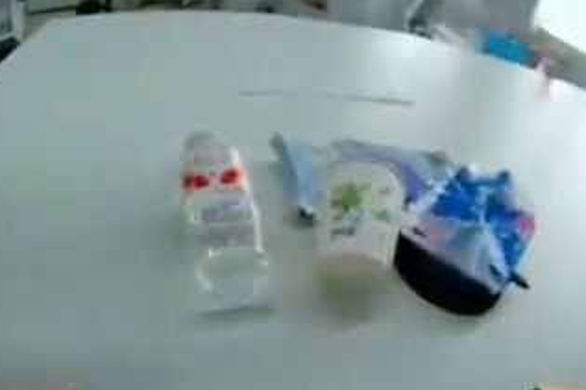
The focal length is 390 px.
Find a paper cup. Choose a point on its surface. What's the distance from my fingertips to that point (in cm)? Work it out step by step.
Where the fingertips would meet: pixel (284, 383), depth ≈ 12.4 cm
Paper cup: pixel (357, 219), depth ≈ 25.6 cm
Forward = object depth - fingertip depth = 25.6 - 12.4 = 13.2 cm
Right of the fingertips ≈ 4.6 cm
Down from the fingertips ≈ -6.0 cm
Total distance = sqrt(forward^2 + right^2 + down^2) = sqrt(13.2^2 + 4.6^2 + (-6.0)^2) = 15.2 cm
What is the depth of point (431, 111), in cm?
60.9
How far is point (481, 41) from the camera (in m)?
1.83
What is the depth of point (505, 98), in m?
0.81
